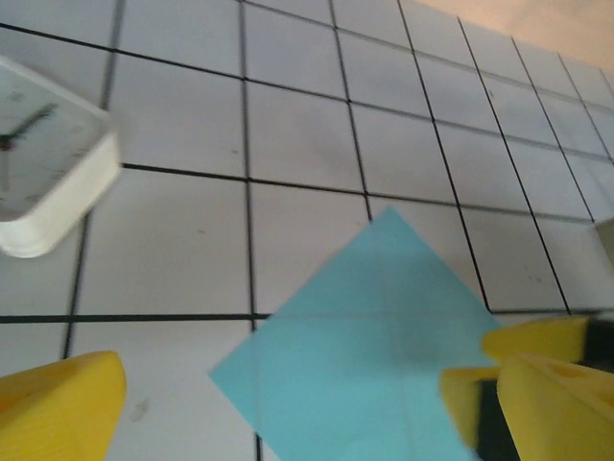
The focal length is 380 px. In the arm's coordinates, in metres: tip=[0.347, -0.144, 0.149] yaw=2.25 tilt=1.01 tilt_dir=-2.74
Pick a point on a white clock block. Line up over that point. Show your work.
White clock block: at (43, 182)
Spot straight below the gripper: (209, 405)
Offset right in the picture ≈ -0.102 m
Offset up in the picture ≈ 0.099 m
Picture right, in the arm's axes = (cos(yaw), sin(yaw)) = (cos(2.25), sin(2.25)) = (-0.628, 0.778)
Picture up, in the arm's axes = (-sin(yaw), cos(yaw)) = (-0.778, -0.628)
Move = offset right * picture right + offset up * picture up = -0.102 * (-0.628, 0.778) + 0.099 * (-0.778, -0.628) = (-0.013, -0.142) m
New position = tip + move = (0.347, -0.144) + (-0.013, -0.142) = (0.334, -0.286) m
Length of the move = sqrt((-0.013)^2 + (-0.142)^2) = 0.143 m
Lined up before moving (within 0.02 m)? 0.143 >= 0.02, so no
